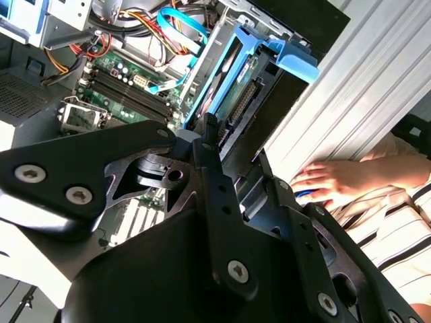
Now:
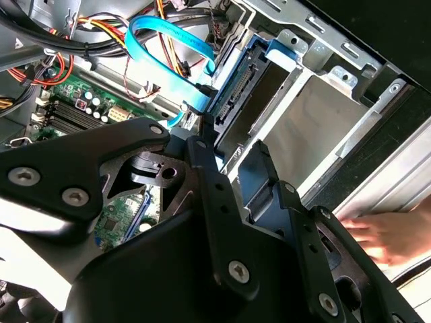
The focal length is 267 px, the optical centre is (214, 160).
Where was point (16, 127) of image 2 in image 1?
[65, 91]
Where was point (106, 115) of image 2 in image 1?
[132, 80]
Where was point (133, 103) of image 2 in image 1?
[150, 72]
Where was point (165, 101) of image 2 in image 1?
[173, 71]
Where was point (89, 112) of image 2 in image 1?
[120, 77]
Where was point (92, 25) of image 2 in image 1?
[128, 15]
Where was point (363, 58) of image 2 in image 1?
[281, 29]
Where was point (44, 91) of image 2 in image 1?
[88, 63]
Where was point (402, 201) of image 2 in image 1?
[355, 150]
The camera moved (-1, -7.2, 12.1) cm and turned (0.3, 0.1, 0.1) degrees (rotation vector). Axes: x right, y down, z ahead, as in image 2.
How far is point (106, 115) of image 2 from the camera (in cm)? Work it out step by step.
Match in image 1: (132, 80)
Lens distortion: small
With the camera's turn undone = (132, 80) rotated by (-0.3, -0.1, -0.1) degrees = (131, 82)
Disparity in y = 82 - 115 = -33 px
Pixels from centre = 82 - 160 = -78 px
Depth = (focal length · move down - pixels from centre · move ahead) / disparity = (267 · (-7.2) - (-78) · 12.1) / (-33) = (-1922.4 - (-943.8)) / (-33) = -978.6 / (-33) = 29.7 cm
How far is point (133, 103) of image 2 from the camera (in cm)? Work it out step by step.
Match in image 1: (150, 72)
Lens distortion: small
With the camera's turn undone = (150, 72) rotated by (-0.3, -0.1, -0.1) degrees = (149, 74)
Disparity in y = 74 - 103 = -29 px
Pixels from centre = 74 - 160 = -86 px
Depth = (focal length · move down - pixels from centre · move ahead) / disparity = (267 · (-7.2) - (-86) · 12.1) / (-29) = (-1922.4 - (-1040.6)) / (-29) = -881.8 / (-29) = 30.4 cm
